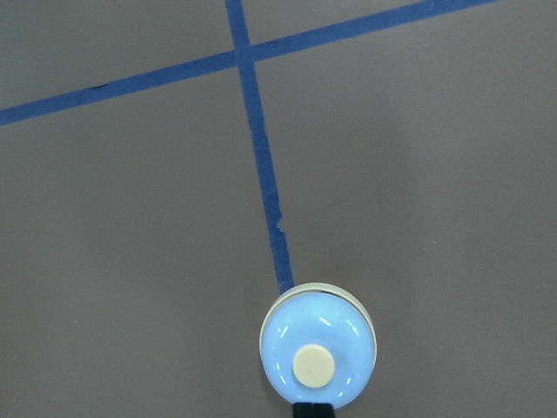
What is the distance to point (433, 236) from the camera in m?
0.228

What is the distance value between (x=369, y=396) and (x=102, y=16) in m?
0.280

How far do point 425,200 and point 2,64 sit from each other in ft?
0.915

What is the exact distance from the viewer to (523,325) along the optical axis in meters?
0.222

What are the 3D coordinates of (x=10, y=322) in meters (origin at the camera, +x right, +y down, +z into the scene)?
(-0.180, 0.077, 0.268)

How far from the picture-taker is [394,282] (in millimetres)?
231

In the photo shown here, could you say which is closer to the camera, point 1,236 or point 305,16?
point 305,16

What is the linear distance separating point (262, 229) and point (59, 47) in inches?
6.81

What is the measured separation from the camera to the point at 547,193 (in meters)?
0.220

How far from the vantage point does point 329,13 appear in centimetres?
23.4

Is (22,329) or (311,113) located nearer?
(311,113)

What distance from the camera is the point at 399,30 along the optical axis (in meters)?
0.228

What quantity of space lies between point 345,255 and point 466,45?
137 millimetres

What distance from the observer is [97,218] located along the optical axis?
0.257 metres

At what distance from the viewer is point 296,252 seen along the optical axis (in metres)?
0.239

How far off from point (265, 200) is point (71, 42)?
0.520 feet

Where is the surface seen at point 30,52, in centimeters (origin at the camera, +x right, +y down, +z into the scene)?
(-15.9, -9.9, 25.6)

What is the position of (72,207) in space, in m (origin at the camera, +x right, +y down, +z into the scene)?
(-0.133, 0.000, 0.259)

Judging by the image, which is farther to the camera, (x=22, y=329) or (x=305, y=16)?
(x=22, y=329)

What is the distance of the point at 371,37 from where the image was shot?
0.231 metres

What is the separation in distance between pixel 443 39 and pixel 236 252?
0.171m
